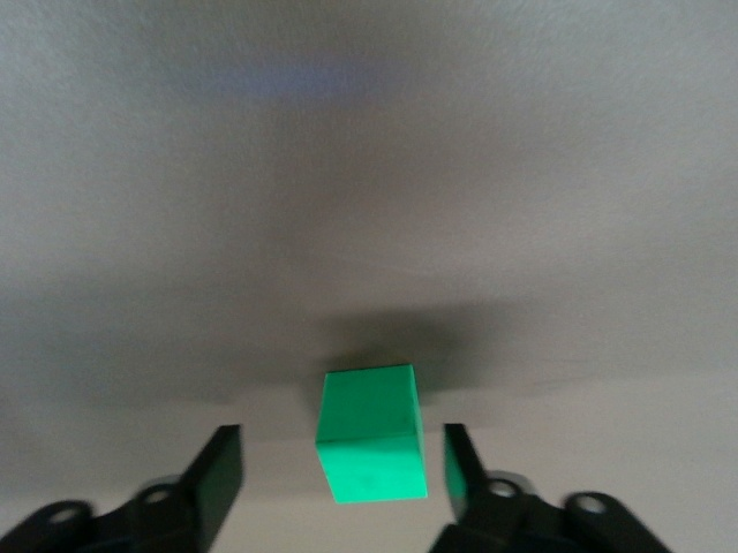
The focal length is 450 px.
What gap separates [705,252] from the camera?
146 mm

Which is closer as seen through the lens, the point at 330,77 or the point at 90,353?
the point at 330,77

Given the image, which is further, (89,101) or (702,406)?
(702,406)

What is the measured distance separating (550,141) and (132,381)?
0.608 ft

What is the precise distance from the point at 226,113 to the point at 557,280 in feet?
0.392

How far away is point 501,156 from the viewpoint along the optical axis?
13.2 centimetres

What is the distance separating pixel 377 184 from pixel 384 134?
1.6 cm

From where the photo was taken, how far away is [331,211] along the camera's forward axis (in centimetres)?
14.4

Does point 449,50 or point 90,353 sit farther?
point 90,353

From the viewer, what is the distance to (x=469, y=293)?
15.8 cm

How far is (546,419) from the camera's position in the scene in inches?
7.48

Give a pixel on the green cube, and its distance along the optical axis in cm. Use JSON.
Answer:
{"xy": [369, 442], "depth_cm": 14.8}

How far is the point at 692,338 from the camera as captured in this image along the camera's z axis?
164 millimetres

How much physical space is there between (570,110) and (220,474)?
14.7 cm

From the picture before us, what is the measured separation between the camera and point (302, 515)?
235mm

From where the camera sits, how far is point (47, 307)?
0.169m

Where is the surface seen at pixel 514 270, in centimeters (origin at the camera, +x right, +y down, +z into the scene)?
(4.9, -0.3, 15.2)

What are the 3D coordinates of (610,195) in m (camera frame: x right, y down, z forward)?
(0.074, -0.026, 0.137)
